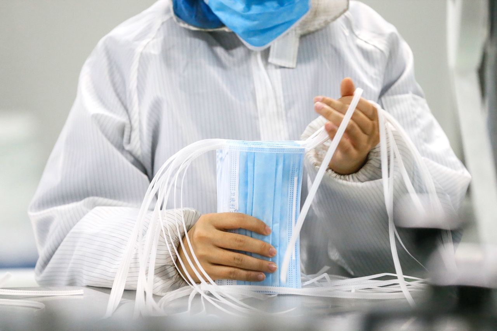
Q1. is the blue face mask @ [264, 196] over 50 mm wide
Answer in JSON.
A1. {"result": true}

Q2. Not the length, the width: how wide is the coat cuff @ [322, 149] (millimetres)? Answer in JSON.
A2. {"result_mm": 114}

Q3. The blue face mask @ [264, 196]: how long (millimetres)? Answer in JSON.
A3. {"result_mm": 167}

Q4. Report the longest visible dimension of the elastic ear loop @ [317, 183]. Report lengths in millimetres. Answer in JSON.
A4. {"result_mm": 211}

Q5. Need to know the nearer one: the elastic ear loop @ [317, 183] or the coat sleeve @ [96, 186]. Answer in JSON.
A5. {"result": "elastic ear loop"}

